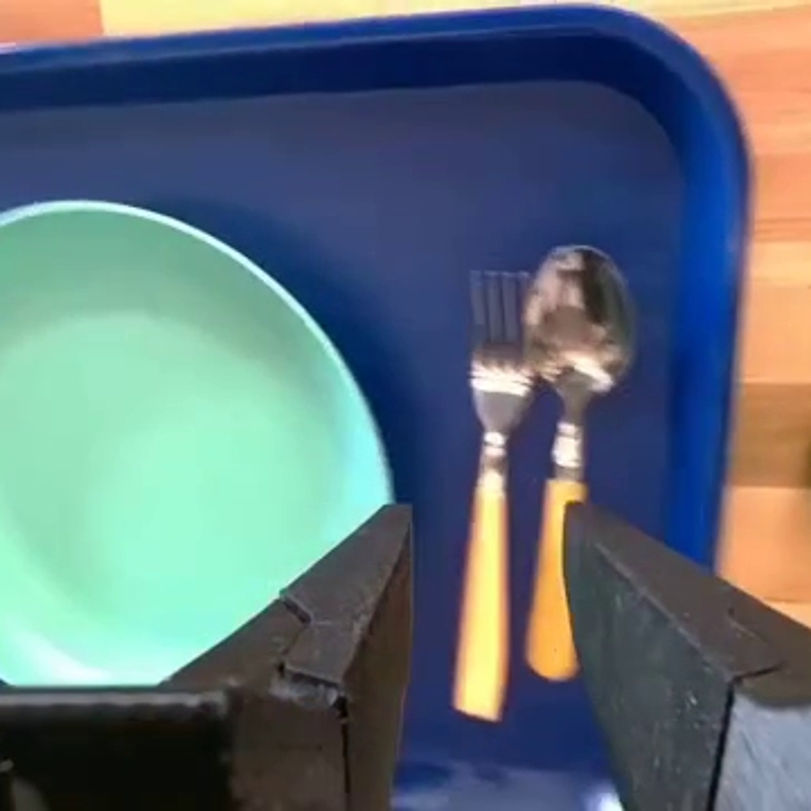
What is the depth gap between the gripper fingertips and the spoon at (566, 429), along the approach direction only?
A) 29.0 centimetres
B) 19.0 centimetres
B)
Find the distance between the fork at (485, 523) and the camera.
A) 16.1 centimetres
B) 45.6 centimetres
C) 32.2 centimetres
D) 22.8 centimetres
C)
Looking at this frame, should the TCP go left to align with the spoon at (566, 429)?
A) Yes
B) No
B)
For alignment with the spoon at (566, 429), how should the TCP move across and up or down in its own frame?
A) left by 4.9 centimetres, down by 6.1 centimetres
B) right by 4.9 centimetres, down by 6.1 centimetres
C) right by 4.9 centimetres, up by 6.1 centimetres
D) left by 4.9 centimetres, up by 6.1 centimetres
B)
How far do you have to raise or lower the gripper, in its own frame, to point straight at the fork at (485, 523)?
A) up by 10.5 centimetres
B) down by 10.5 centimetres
B)
